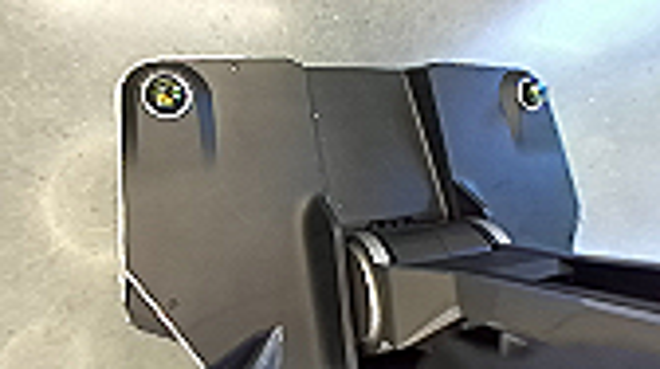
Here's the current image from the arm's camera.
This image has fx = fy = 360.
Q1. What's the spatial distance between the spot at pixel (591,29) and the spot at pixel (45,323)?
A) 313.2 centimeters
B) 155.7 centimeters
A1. B)

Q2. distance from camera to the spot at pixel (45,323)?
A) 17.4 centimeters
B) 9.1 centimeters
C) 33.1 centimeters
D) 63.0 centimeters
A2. D)

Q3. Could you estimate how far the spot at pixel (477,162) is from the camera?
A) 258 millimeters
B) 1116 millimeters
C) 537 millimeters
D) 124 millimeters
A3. C)

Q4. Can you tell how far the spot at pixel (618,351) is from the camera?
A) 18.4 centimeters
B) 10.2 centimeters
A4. A)

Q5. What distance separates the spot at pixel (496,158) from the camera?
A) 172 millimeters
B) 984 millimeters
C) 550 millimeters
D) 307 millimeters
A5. C)

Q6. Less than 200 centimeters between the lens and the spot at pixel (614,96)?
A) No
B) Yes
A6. B)

